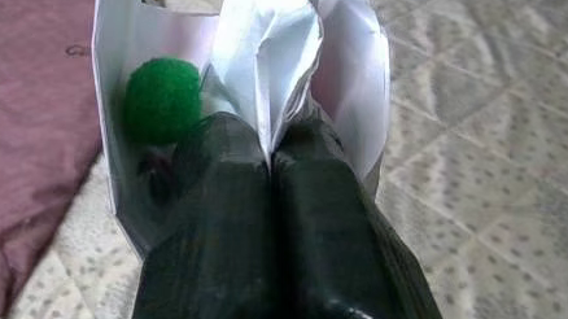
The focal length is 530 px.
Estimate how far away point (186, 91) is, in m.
0.100
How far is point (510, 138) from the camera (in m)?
0.544
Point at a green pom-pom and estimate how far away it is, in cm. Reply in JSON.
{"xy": [162, 104], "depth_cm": 9.8}
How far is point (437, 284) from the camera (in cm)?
43.7
